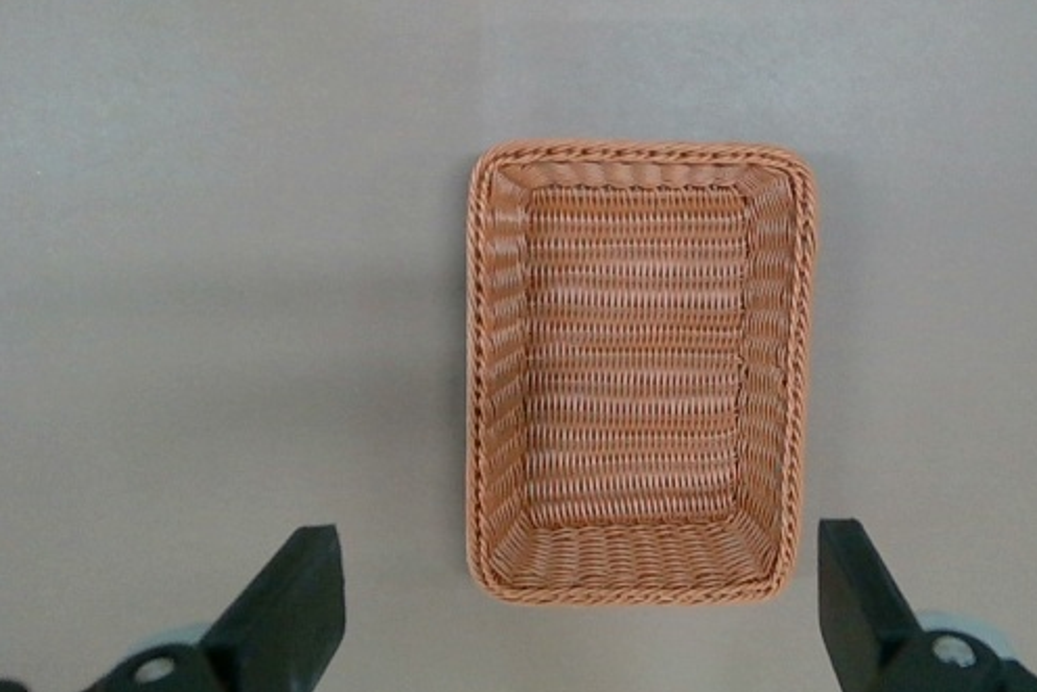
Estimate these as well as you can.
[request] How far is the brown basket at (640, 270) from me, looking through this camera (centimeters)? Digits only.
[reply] 62.4
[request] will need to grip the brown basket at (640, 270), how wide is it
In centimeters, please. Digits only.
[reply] 24.0
